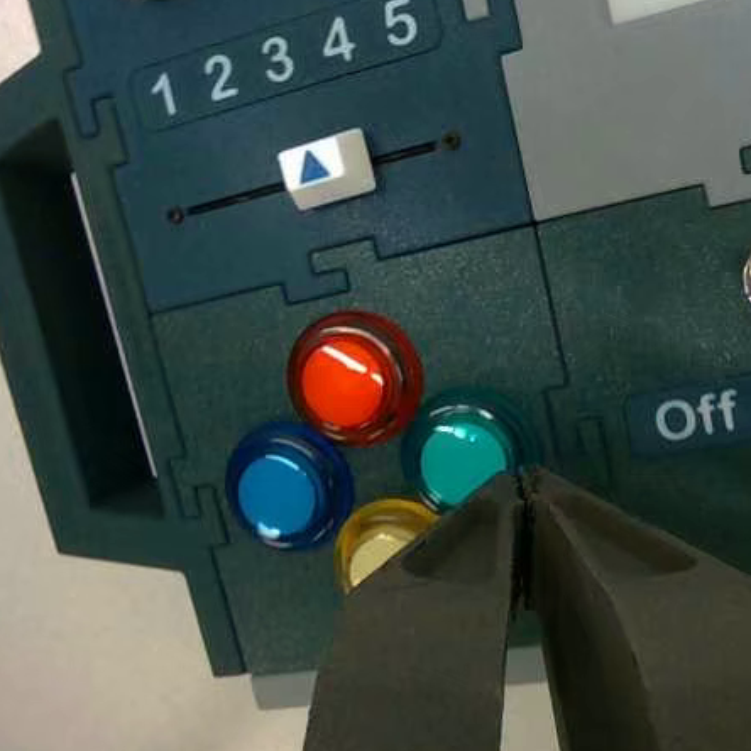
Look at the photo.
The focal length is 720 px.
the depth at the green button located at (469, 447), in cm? 16.2 cm
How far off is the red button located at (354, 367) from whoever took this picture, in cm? 16.4 cm
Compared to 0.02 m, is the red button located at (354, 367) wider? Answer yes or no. yes
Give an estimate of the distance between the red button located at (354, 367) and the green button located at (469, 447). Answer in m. 0.032 m
